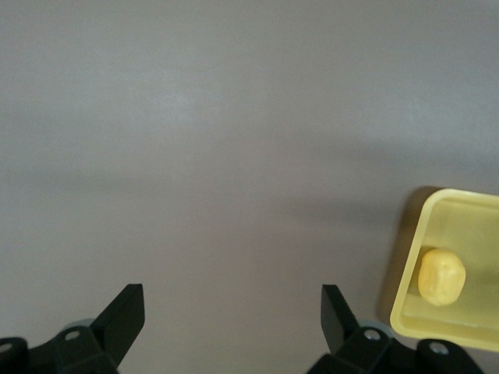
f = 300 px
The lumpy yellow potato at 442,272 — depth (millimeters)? 458 mm.
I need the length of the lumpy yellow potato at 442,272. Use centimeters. 8.9 cm.
